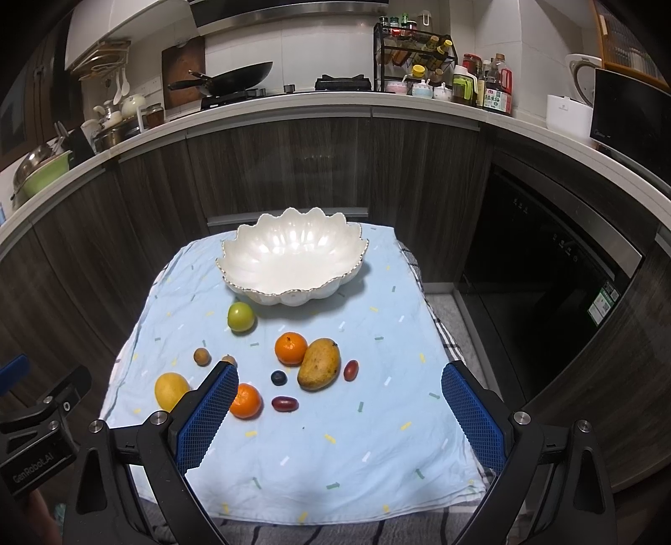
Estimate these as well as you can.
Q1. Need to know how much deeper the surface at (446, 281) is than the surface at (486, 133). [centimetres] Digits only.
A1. 43.7

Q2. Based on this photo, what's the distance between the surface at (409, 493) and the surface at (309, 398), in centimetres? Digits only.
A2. 17.5

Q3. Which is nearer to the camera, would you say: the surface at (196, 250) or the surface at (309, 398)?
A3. surface at (309, 398)

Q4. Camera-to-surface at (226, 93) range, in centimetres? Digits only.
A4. 71.6

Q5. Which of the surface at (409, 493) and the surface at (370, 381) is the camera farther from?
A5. surface at (370, 381)

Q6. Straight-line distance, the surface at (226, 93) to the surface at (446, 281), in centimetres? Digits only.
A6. 120.7

